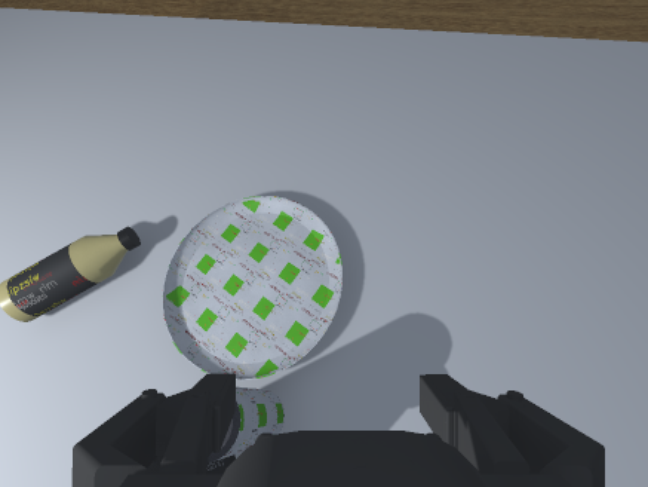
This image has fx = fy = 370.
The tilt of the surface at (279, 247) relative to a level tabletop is 0 deg.
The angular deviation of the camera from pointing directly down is 24 deg.
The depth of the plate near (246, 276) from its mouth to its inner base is 0.015m.
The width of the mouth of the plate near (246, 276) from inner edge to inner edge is 0.227m.
